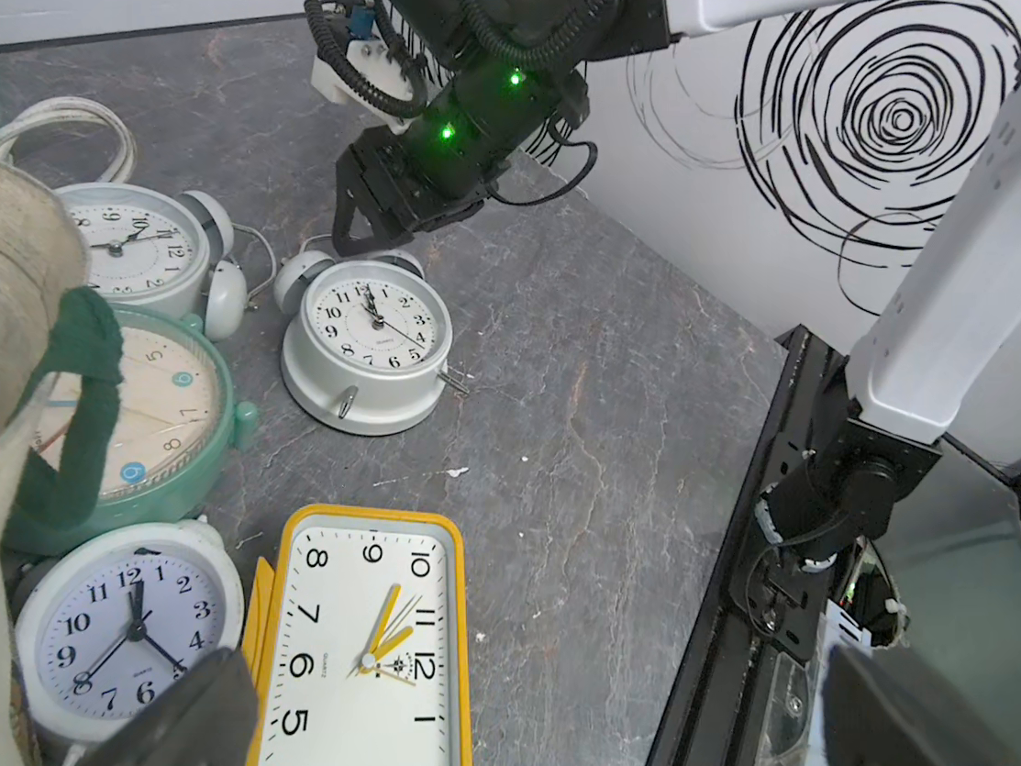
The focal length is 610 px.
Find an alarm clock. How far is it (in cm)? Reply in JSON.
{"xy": [370, 331], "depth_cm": 42.5}
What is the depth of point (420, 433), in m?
0.437
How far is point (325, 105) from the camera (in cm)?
66.1
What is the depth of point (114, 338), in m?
0.164
